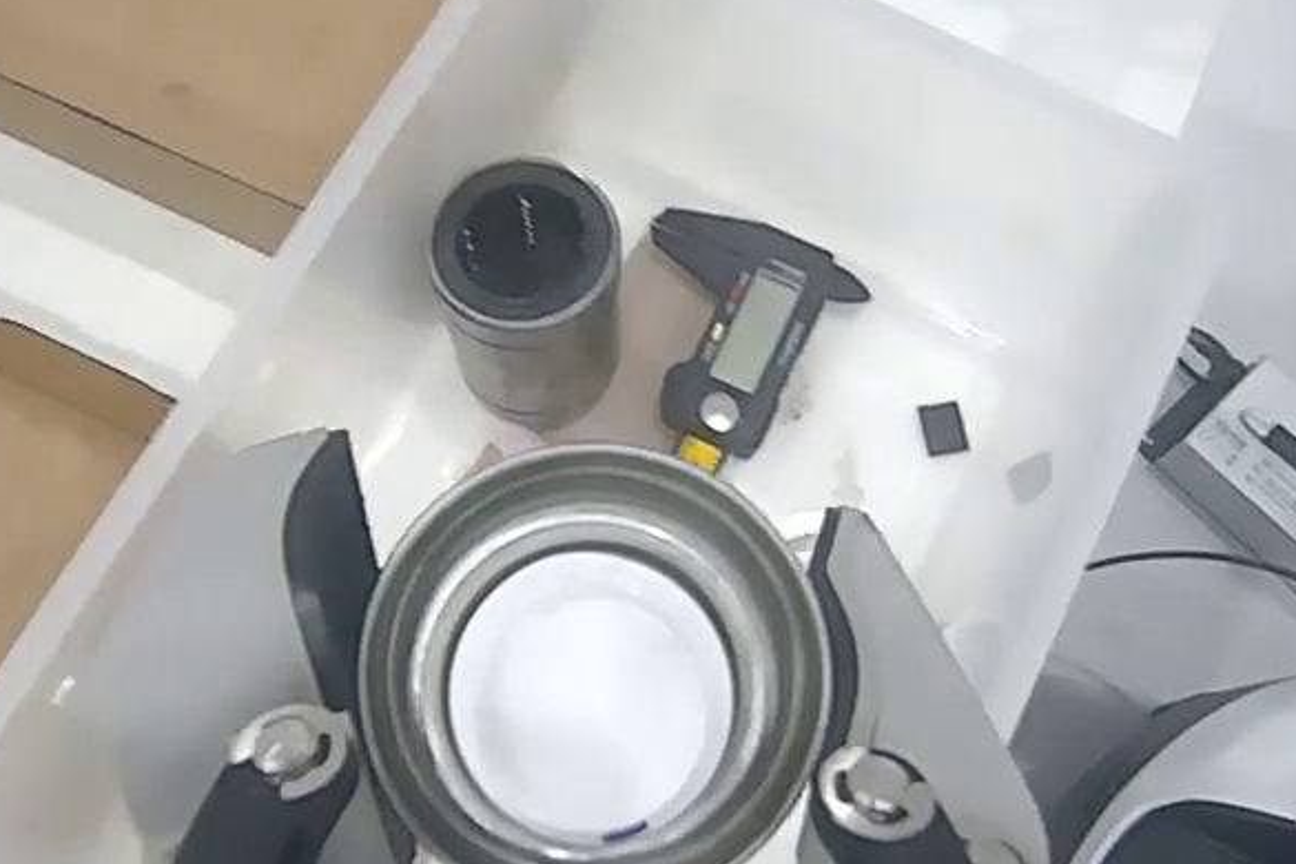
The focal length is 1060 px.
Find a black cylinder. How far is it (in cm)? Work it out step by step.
Position in the image: (526, 240)
Edges: (439, 295), (616, 295)
Apparent size = 616 − 439 = 177 px
True size ≈ 4.5 cm
Distance from the camera = focal length × true size / apparent size = 1060 × 4.5 / 177 = 26.9 cm
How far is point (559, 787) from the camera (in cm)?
10.7
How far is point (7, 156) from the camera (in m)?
0.362
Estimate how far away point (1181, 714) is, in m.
0.857
